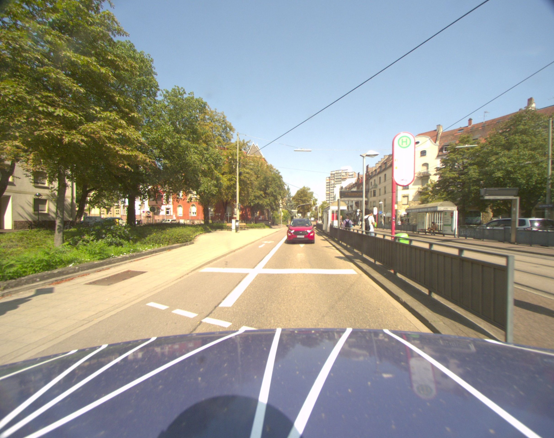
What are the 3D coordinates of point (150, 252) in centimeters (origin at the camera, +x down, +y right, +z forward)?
(139, -526, 867)

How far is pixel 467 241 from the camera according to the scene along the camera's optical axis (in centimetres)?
1506

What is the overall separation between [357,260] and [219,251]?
645cm

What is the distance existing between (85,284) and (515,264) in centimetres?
1541

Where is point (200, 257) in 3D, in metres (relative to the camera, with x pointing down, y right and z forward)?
(1.60, -3.23, 8.69)

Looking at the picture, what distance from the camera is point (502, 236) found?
12.4m

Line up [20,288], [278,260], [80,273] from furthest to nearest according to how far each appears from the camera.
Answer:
[278,260], [80,273], [20,288]

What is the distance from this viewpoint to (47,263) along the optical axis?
5.24 metres

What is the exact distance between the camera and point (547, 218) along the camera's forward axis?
17.3 meters

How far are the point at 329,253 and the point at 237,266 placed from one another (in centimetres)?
568

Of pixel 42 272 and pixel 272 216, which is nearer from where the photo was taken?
pixel 42 272

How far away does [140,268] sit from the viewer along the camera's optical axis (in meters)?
6.84

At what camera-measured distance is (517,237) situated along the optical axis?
1151cm

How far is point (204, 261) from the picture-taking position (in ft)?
26.2

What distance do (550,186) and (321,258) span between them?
963 inches

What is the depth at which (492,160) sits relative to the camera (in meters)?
23.9

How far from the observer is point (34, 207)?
22731 mm

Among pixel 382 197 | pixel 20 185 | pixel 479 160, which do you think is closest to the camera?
pixel 20 185

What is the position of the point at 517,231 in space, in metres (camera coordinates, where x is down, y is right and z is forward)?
(0.73, 13.61, 11.66)

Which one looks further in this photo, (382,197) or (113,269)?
(382,197)

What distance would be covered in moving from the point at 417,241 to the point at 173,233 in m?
19.2

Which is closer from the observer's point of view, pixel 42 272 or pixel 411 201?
pixel 42 272

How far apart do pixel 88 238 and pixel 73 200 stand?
1011 inches
